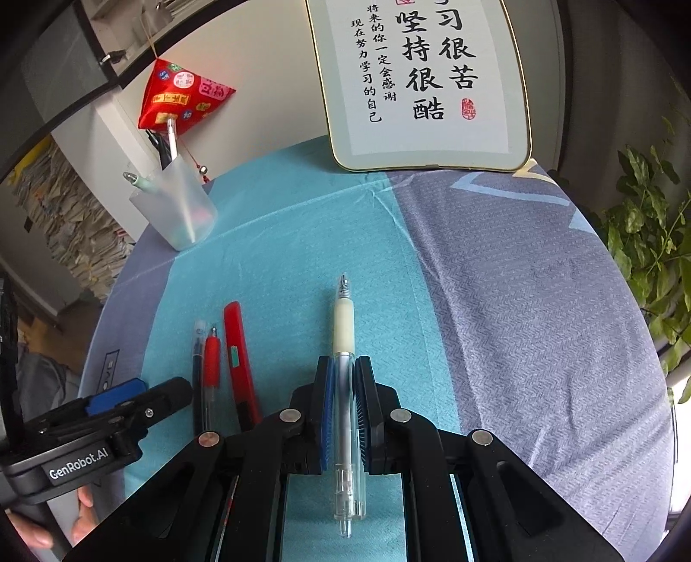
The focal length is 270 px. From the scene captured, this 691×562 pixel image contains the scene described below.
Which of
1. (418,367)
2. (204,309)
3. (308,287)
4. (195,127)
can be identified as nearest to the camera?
(418,367)

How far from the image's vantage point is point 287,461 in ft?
0.21

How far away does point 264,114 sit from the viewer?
18.31 inches

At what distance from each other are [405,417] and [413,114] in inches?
9.28

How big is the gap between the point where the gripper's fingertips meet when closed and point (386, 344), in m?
0.03

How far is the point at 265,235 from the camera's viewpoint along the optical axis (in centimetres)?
22.9

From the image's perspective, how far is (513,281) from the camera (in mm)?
137

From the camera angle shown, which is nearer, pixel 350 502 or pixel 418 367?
pixel 350 502

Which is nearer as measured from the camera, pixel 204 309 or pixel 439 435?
pixel 439 435

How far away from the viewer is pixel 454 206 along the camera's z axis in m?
0.18

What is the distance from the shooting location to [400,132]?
0.21 meters

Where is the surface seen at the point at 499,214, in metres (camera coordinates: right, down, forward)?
(0.116, -0.061, 0.168)

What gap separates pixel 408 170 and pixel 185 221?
0.782ft

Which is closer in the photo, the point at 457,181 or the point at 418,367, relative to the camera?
the point at 418,367

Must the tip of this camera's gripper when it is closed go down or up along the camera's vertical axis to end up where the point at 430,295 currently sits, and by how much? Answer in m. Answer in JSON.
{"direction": "up", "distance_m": 0.036}

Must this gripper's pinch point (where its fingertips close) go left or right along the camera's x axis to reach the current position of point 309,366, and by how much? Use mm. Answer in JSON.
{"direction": "left", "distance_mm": 21}

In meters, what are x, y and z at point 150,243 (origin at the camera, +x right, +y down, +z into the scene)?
(-0.299, -0.080, 0.329)

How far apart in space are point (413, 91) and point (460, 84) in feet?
0.14

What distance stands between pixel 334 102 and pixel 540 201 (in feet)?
0.68

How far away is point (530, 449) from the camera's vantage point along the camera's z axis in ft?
0.28

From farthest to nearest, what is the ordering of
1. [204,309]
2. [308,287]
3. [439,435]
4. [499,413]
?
[204,309], [308,287], [499,413], [439,435]

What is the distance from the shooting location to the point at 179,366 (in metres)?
0.18

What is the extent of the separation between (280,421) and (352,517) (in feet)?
0.17

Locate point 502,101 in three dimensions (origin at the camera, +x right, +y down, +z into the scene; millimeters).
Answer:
(137, -167, 153)

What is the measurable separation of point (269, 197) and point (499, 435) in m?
0.29

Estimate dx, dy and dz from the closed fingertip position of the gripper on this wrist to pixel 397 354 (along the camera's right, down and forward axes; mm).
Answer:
(28, -5, 8)

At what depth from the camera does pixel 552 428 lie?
0.286ft
